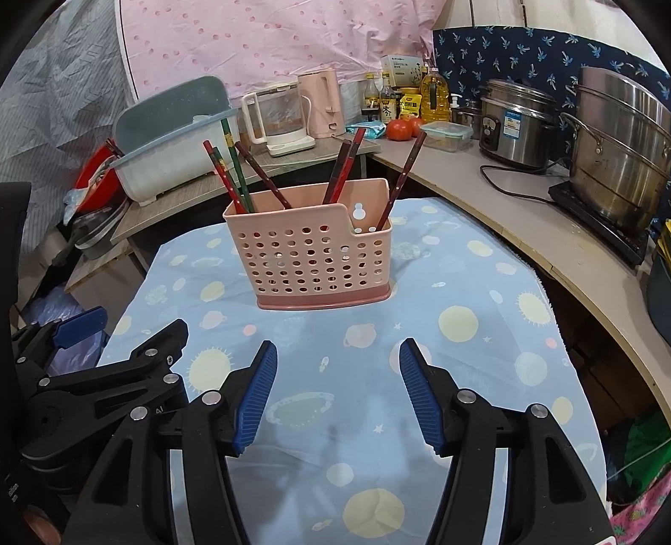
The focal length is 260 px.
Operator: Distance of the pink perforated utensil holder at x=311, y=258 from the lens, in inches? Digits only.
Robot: 11.9
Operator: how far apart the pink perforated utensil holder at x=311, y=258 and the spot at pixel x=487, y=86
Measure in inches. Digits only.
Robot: 30.5
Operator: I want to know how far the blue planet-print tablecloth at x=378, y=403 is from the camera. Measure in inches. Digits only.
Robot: 9.6
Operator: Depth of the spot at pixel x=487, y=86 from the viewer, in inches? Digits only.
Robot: 21.5
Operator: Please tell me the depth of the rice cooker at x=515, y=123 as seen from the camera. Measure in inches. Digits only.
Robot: 20.2
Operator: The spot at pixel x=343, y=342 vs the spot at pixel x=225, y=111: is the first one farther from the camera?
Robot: No.
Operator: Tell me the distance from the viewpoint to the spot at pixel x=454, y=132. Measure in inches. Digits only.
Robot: 26.2
